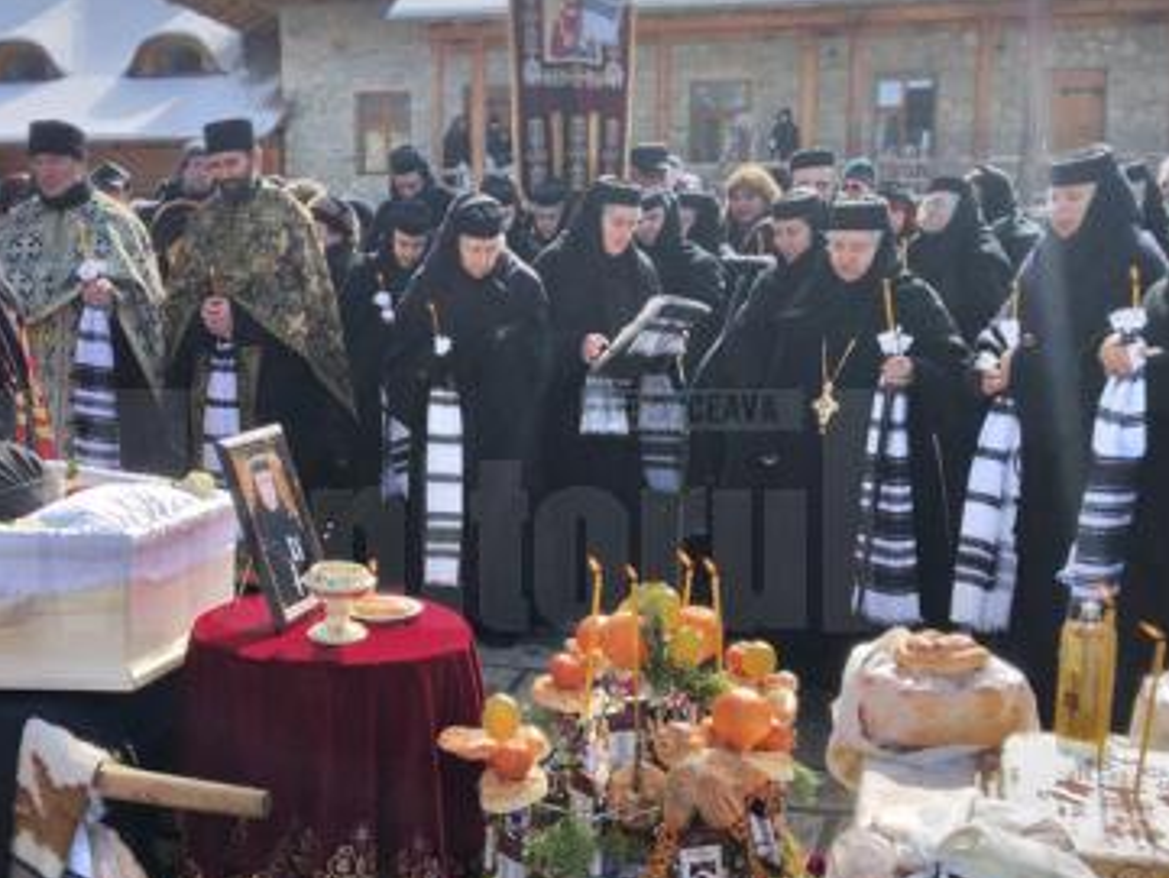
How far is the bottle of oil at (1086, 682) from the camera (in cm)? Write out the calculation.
Edge pixels: (1091, 597), (1082, 745)
Actual size ~ 30.6 cm
Size in the image = sqrt((1091 - 1082)**2 + (745 - 597)**2) = 148 px
Focal length ~ 1520 px
Distance from the camera = focal length * actual size / size in the image = 1520 * 30.6 / 148 = 314.3 cm
